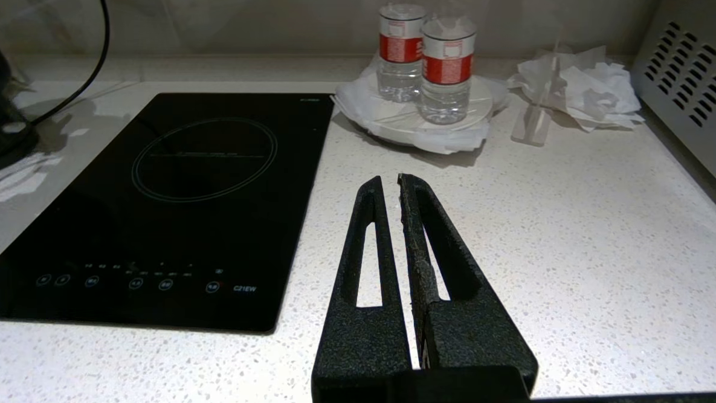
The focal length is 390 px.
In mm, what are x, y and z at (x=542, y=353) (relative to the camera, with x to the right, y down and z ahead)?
(149, 123, 311)

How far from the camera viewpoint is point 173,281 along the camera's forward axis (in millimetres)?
371

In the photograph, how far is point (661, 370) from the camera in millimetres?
296

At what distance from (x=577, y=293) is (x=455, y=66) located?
0.903ft

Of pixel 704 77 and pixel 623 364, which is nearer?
pixel 623 364

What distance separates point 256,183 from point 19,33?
0.570m

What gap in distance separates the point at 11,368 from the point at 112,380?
3.48 inches

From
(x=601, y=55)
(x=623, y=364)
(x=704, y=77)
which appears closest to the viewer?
(x=623, y=364)

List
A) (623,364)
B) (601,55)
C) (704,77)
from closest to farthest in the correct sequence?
(623,364), (704,77), (601,55)

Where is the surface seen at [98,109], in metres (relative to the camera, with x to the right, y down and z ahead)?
(-0.417, -0.148, 0.631)

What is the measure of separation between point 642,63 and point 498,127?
22.8 cm

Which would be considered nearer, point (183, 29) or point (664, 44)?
point (664, 44)

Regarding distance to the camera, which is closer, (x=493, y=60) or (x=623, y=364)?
(x=623, y=364)

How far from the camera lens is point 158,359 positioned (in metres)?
0.321

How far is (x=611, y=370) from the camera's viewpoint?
11.74 inches

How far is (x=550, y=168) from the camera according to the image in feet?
1.574

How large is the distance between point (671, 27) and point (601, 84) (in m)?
0.098

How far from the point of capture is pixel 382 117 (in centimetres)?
52.0

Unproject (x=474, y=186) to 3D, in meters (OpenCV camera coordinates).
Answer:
(0.138, -0.018, 0.460)

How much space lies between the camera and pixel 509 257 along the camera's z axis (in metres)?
0.383

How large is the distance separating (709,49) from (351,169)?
0.438m

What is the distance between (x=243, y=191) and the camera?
1.515 ft

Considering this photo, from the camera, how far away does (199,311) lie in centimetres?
34.7
